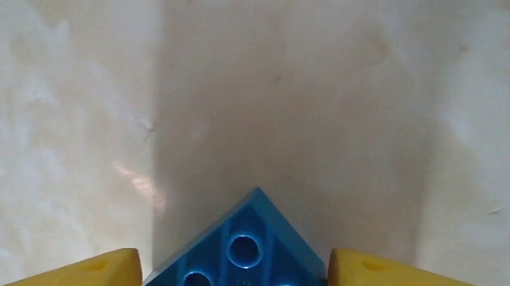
distance from fingertips to the blue lego at (237, 285) (inches)?
0.3
